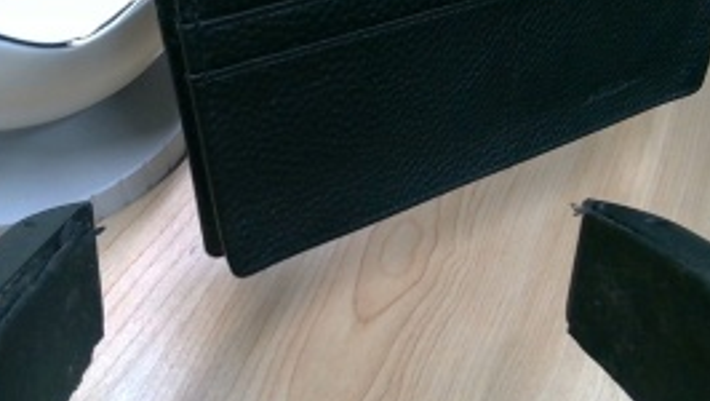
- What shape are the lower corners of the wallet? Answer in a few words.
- Slightly rounded
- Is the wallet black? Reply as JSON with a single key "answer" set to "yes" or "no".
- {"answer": "yes"}
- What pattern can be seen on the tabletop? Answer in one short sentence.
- It has a light brown wood grain pattern.
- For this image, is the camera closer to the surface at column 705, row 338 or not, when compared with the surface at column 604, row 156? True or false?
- True.
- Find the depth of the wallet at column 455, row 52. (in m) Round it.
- 0.16m.
